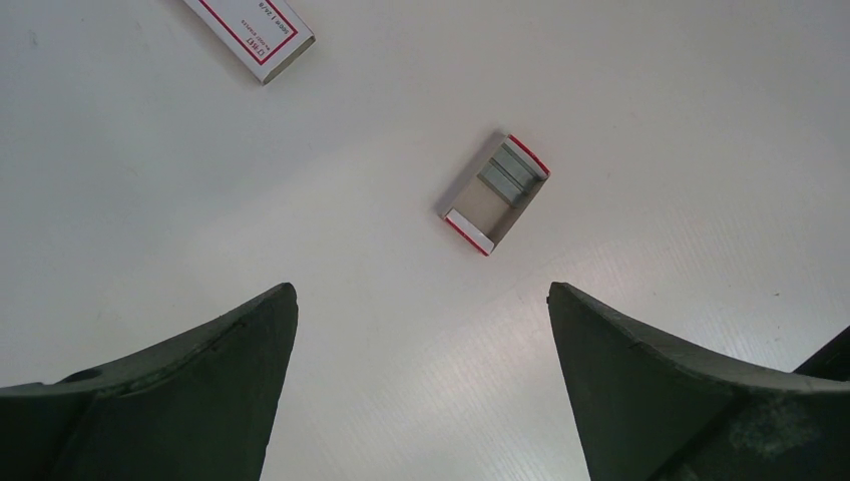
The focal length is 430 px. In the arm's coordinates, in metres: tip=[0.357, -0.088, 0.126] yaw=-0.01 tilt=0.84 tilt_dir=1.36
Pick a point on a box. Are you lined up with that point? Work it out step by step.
Box: at (261, 29)
Where the gripper would land if lowered vertically: (381, 260)
Error right in the image ≈ -0.063 m
Error up in the image ≈ 0.124 m
Image right, in the arm's axes = (cos(yaw), sin(yaw)) = (cos(-0.01), sin(-0.01)) = (1.000, -0.010)
Image up, in the arm's axes = (-sin(yaw), cos(yaw)) = (0.010, 1.000)
Move = error right * image right + error up * image up = -0.063 * (1.000, -0.010) + 0.124 * (0.010, 1.000) = (-0.062, 0.125) m
Target = tip + move = (0.357, -0.088) + (-0.062, 0.125) = (0.295, 0.037) m
Length of the move = sqrt((-0.062)^2 + 0.125^2) = 0.140 m
Lined up (within 0.02 m)? 0.140 >= 0.02, so no
